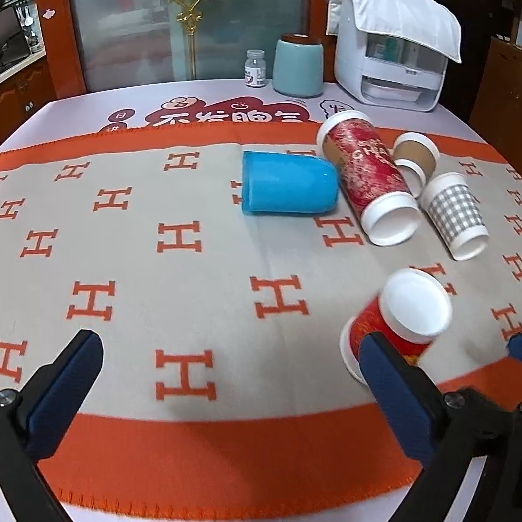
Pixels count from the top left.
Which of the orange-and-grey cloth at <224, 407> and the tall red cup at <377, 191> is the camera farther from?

The tall red cup.

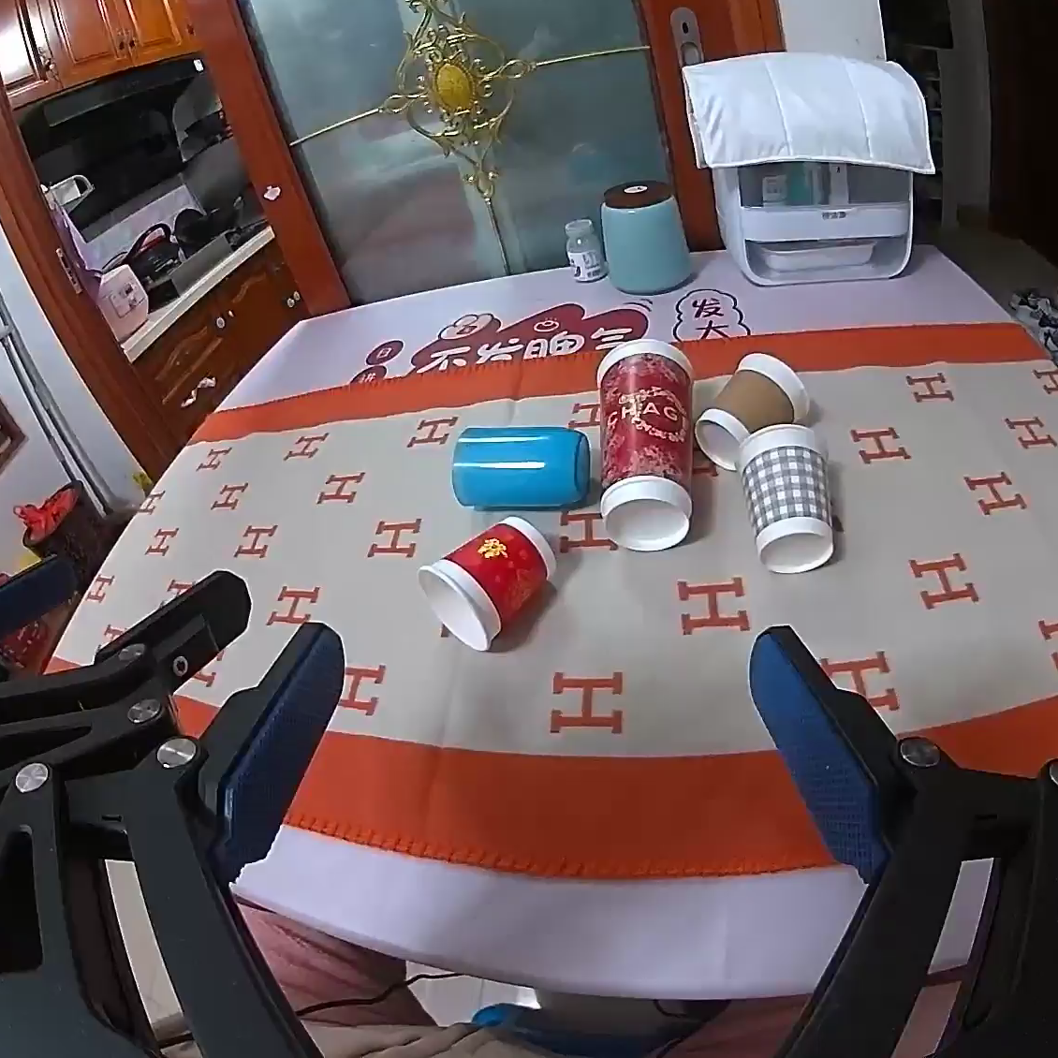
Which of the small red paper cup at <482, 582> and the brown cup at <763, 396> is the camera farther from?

The brown cup.

